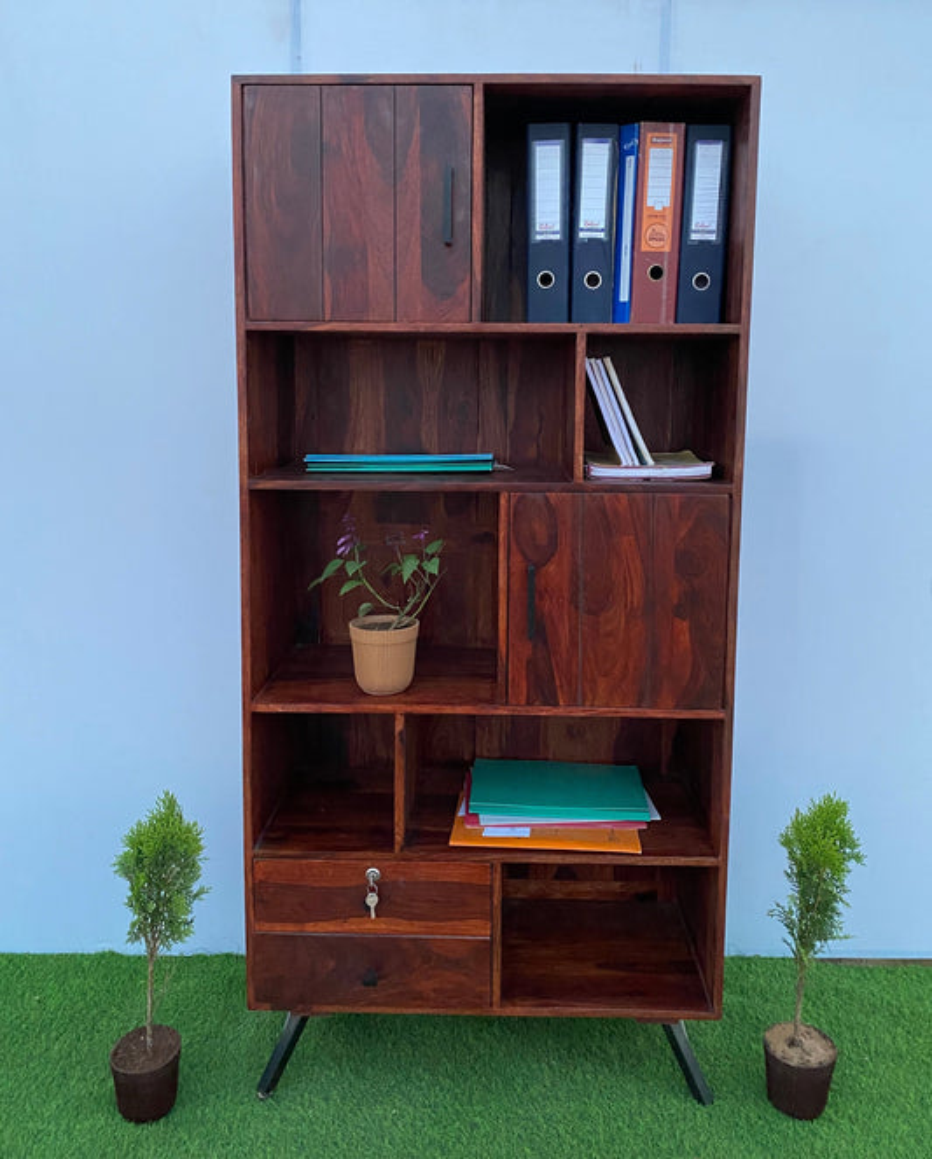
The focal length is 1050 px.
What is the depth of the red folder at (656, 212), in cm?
199.1
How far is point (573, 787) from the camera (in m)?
2.281
